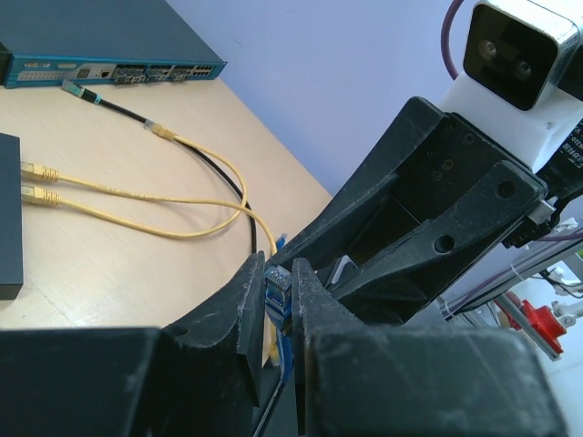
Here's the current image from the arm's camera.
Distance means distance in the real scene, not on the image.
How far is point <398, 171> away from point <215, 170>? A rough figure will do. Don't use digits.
Forty-two centimetres.

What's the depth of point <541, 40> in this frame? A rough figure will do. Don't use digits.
Thirteen centimetres.

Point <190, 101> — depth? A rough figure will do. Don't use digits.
Sixty-four centimetres.

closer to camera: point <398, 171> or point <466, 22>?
Point <398, 171>.

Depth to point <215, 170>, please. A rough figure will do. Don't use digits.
Fifty-six centimetres.

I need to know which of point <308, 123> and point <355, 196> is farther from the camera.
Point <308, 123>.

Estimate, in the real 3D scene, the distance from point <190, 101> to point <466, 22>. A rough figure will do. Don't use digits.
Fifty-two centimetres.

